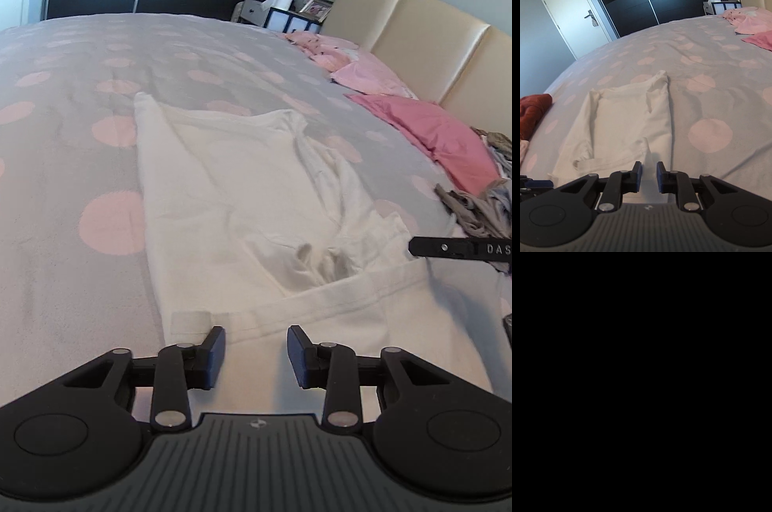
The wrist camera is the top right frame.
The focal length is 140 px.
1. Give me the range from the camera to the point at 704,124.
~23.6 centimeters.
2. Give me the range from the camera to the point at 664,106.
~27.0 centimeters.
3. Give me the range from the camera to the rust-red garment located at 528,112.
~48.7 centimeters.
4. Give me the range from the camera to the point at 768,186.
~12.5 centimeters.
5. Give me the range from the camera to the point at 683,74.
~36.7 centimeters.
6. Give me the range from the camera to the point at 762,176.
~13.9 centimeters.
